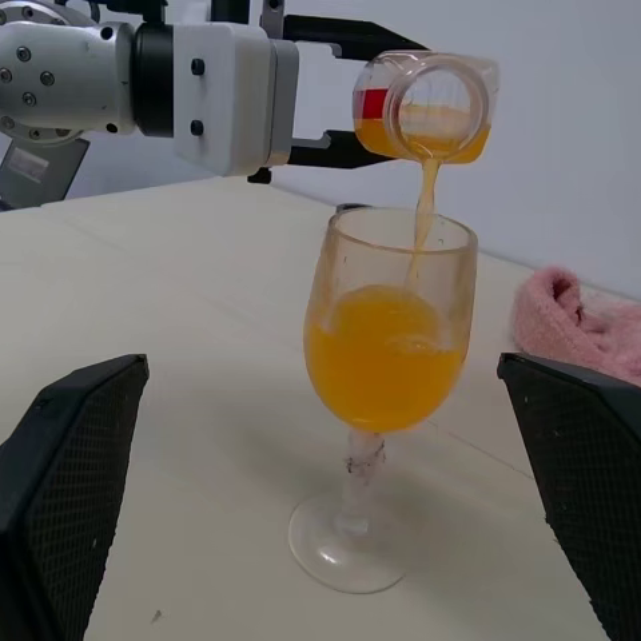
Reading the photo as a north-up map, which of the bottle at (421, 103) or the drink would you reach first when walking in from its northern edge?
the bottle
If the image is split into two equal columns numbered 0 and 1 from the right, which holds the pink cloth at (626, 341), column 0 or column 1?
column 0
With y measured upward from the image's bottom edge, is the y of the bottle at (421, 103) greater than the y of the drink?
yes
